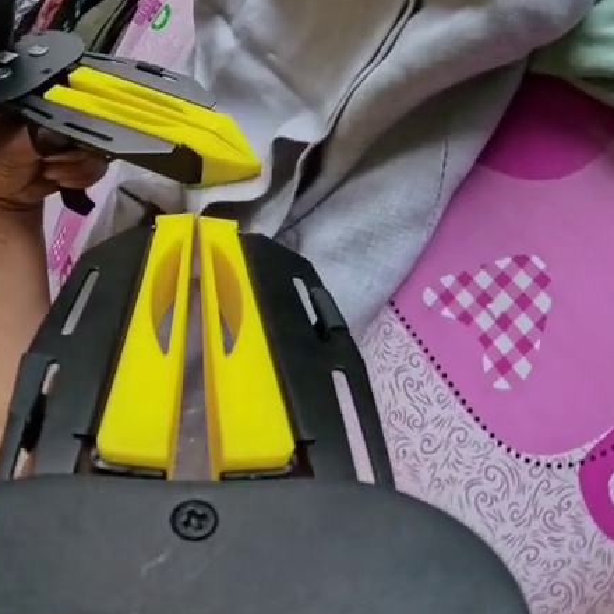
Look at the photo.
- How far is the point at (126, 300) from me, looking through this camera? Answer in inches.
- around 3.2 in
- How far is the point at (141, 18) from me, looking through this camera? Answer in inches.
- around 17.4 in
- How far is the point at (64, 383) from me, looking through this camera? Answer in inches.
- around 2.5 in
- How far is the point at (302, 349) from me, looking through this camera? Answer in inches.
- around 3.3 in
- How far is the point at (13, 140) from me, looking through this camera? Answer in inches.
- around 5.8 in
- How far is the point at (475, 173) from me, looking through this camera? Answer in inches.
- around 5.3 in
